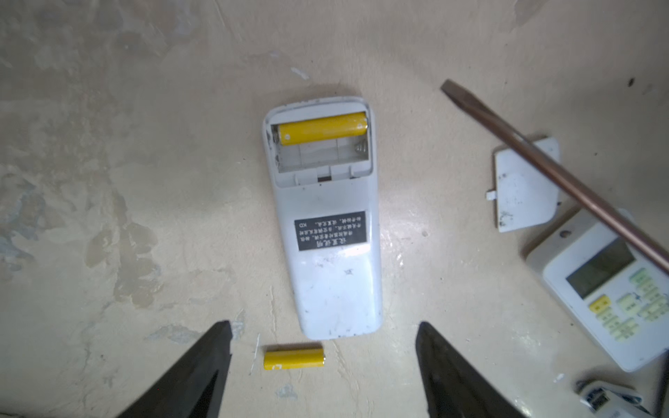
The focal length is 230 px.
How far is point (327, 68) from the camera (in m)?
0.117
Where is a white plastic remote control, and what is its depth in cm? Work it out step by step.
Position in the image: (326, 253)
Opposite edges: (314, 100), (352, 336)
Apparent span = √((352 - 314)² + (336 - 100)²) = 239 px
True span ≈ 13.2 cm
Depth = focal length · true span / apparent span = 230 · 13.2 / 239 = 12.7 cm
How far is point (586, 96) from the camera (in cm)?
12.6
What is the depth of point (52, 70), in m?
0.112
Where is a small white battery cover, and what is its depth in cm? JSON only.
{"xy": [524, 185], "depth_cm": 13.4}
